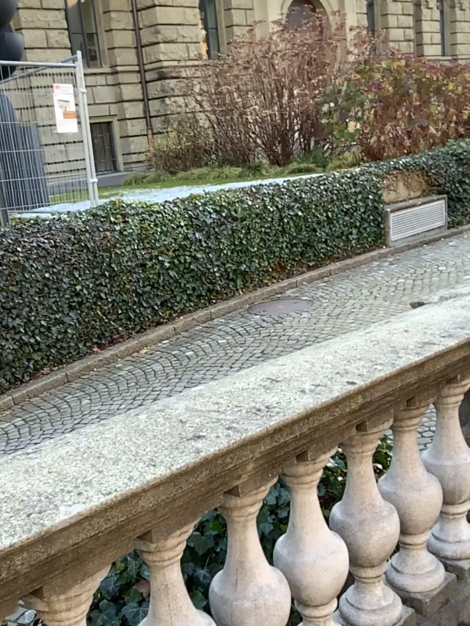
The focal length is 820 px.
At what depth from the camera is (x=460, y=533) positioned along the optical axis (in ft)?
8.52

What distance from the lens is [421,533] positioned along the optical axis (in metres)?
2.50

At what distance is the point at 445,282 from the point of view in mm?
3082

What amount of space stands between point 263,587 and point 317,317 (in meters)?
0.96

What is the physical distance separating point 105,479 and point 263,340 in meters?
0.98

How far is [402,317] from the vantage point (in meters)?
2.49

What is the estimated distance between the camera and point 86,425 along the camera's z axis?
1668 millimetres

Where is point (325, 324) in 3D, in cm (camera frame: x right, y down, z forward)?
(27, 4, 246)

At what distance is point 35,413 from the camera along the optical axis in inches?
70.8

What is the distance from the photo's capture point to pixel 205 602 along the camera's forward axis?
7.46ft

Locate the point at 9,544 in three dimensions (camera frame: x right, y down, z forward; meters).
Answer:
(-0.34, 0.35, 1.21)

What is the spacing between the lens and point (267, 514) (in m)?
2.58

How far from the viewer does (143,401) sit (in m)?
1.79

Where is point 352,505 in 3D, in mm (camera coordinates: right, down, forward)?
(324, 533, 2233)
